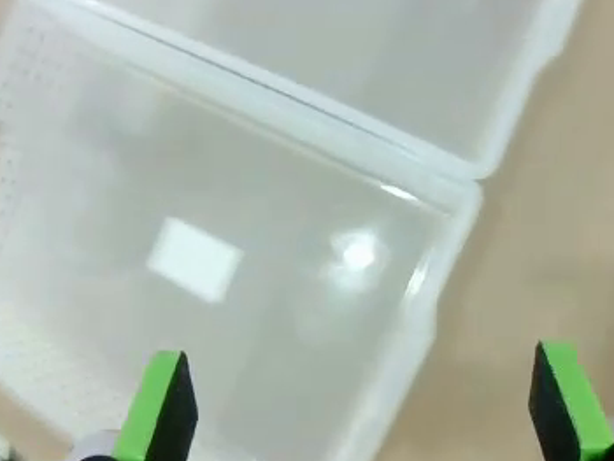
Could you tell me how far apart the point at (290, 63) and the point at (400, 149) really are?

Looks like 12.2 centimetres.

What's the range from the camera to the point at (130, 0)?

40.3 centimetres.

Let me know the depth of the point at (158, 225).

Approximately 38.8 centimetres.

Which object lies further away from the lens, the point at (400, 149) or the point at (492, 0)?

The point at (492, 0) is the more distant one.

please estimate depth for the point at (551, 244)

Around 33.1 centimetres.

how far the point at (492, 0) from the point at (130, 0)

About 23.9 centimetres, straight-line.

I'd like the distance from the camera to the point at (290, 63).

About 37.1 centimetres from the camera.

